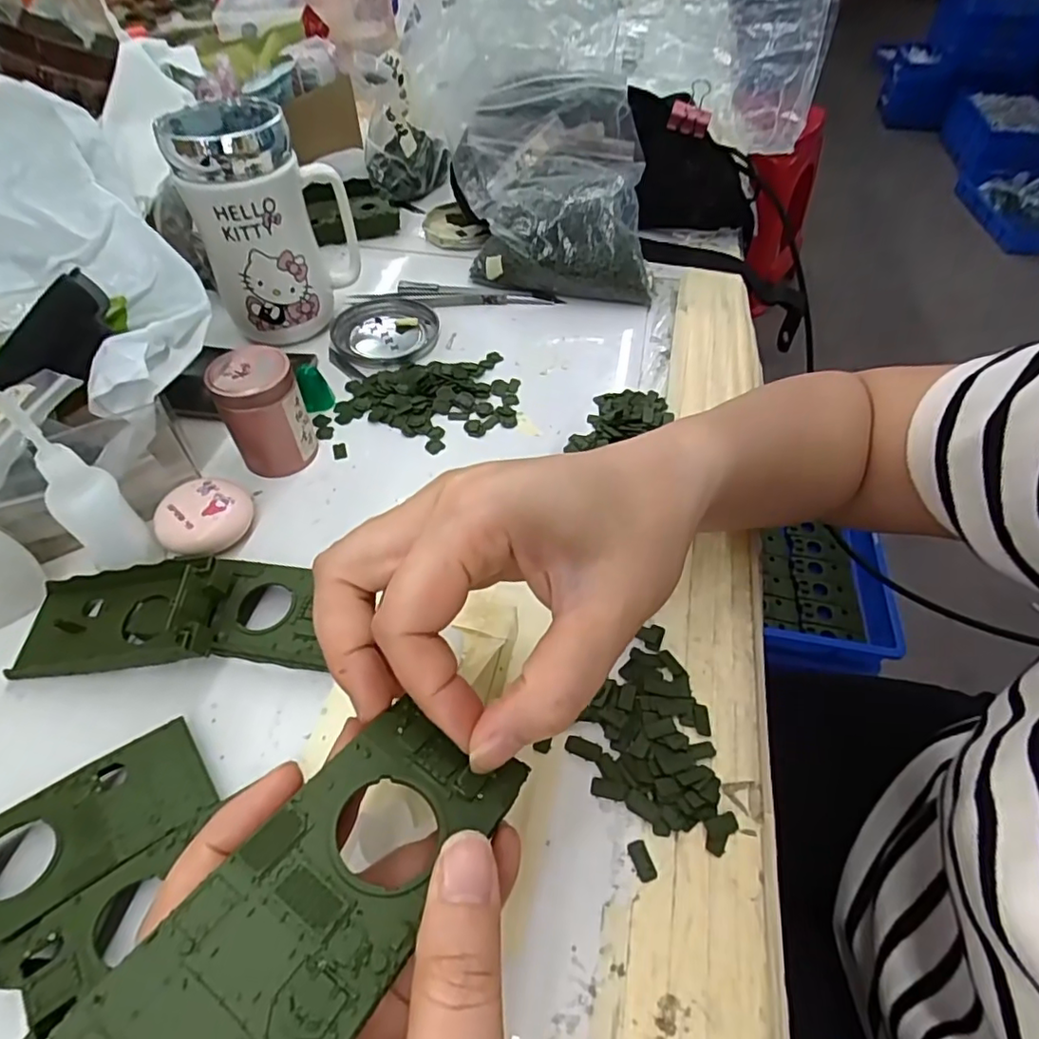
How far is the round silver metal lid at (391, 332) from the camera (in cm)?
45.4
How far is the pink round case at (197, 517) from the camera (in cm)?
32.5
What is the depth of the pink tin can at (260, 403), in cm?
34.8
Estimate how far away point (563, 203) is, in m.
0.41
